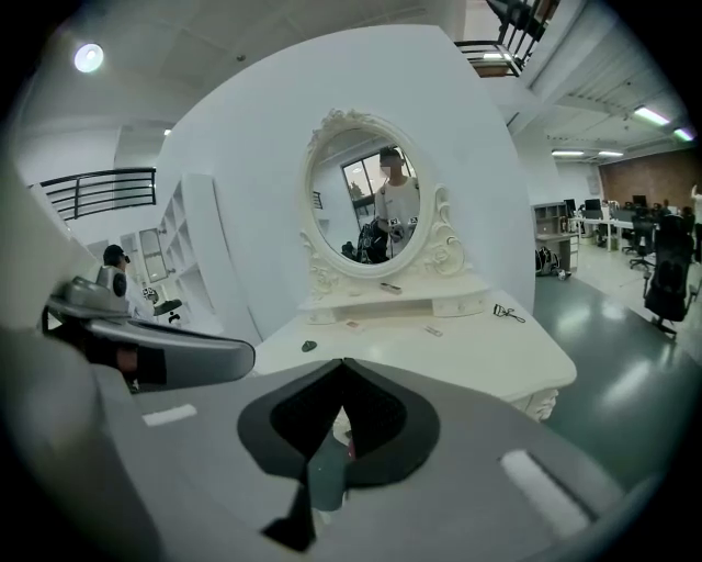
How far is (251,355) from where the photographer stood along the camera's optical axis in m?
0.104

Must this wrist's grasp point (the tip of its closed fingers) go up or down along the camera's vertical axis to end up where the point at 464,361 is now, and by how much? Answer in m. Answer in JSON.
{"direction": "down", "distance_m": 0.133}

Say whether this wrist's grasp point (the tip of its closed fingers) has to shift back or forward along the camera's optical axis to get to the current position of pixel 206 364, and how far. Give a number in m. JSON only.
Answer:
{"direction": "back", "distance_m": 0.035}

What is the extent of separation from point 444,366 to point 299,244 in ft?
2.491

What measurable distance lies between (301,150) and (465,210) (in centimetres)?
73.4

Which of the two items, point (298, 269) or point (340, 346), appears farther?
point (298, 269)

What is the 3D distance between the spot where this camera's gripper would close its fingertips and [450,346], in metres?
0.387

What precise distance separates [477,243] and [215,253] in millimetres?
1478

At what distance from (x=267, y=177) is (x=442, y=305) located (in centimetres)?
100.6

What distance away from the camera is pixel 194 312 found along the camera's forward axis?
1.183 meters

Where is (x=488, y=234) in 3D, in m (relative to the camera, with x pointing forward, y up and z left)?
(0.482, 0.156, -0.512)

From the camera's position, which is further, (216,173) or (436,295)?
(216,173)

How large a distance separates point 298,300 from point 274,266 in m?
0.246

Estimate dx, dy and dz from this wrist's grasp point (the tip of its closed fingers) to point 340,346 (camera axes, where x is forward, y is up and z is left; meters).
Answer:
(0.400, -0.168, 0.014)

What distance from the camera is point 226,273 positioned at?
1.043 metres

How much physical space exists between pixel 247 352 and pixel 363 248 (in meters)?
0.629

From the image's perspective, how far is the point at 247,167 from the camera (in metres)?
0.794

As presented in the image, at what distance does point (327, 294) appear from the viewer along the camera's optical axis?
77.4 centimetres

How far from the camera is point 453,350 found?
34.2 cm

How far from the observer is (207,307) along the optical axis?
111.7cm

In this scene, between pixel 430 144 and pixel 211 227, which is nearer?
pixel 430 144

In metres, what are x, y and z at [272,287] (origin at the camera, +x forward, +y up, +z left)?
(0.981, -0.061, 0.466)

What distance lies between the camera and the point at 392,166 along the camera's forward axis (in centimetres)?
54.0

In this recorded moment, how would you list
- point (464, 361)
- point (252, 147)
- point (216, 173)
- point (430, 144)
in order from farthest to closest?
1. point (216, 173)
2. point (252, 147)
3. point (430, 144)
4. point (464, 361)

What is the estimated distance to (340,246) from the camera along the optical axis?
0.725 m

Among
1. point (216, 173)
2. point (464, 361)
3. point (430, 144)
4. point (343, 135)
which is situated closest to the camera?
point (464, 361)

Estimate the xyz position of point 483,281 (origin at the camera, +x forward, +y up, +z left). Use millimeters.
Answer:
(441, -13, -433)
